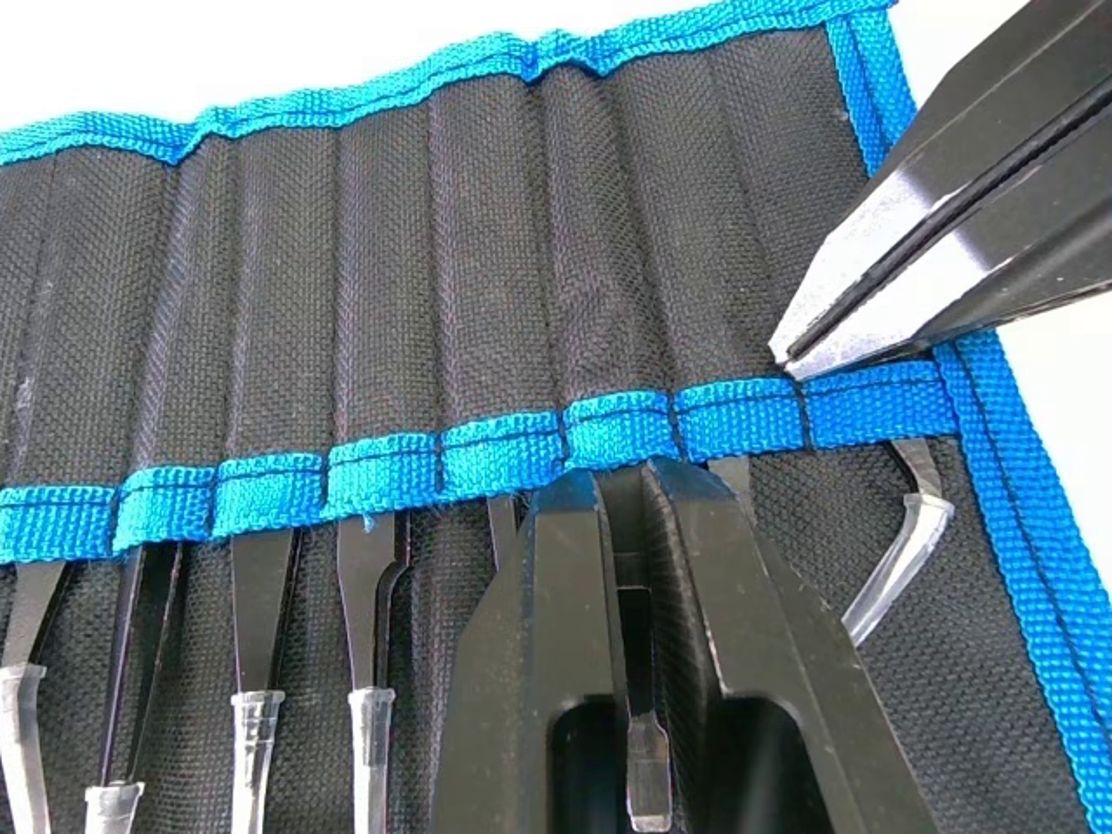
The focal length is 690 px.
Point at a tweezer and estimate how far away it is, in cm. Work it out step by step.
Location: (979, 230)
Edge pixels: (895, 147), (1096, 293)
Size in pixels = √((1096 - 895)² + (293 - 147)²) = 248 px
Physical size ≈ 3.1 cm
Depth = focal length · physical size / size in pixels = 690 · 3.1 / 248 = 8.6 cm
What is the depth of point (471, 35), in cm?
13.5
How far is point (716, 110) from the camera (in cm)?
12.7
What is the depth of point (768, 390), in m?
0.104
